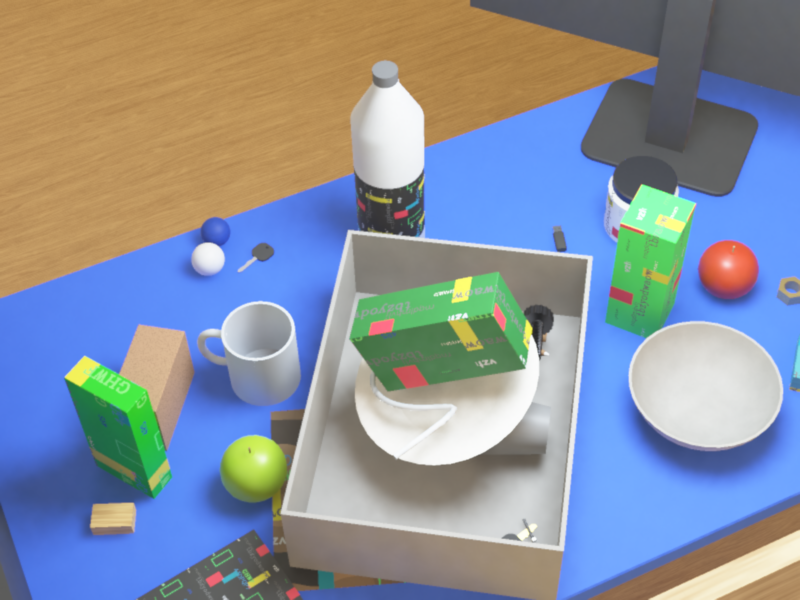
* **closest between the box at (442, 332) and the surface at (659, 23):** The box at (442, 332).
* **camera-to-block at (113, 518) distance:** 5.3 feet.
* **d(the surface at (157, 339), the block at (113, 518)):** 0.7 feet.
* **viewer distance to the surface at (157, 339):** 5.5 feet.
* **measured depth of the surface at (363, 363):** 5.5 feet.
